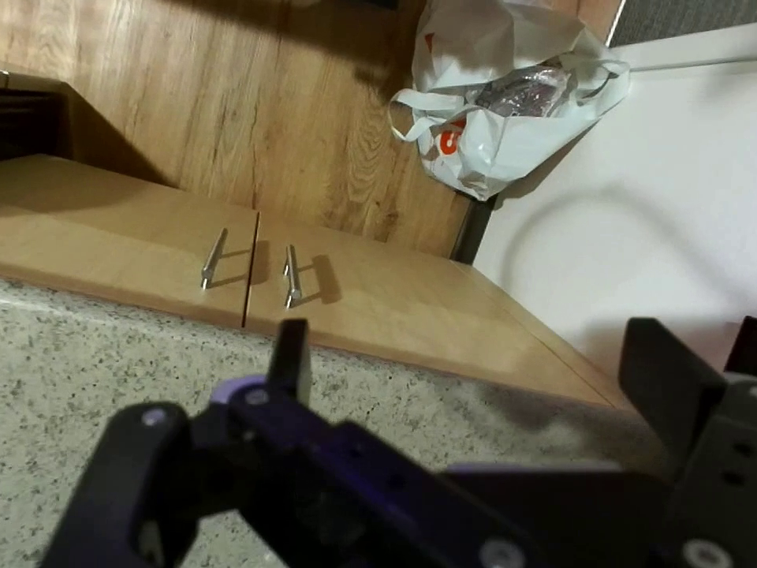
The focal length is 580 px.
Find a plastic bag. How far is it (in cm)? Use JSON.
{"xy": [509, 158], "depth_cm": 89.9}
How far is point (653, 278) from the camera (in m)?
0.709
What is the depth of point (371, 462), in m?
0.089
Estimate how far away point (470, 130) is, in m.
0.930
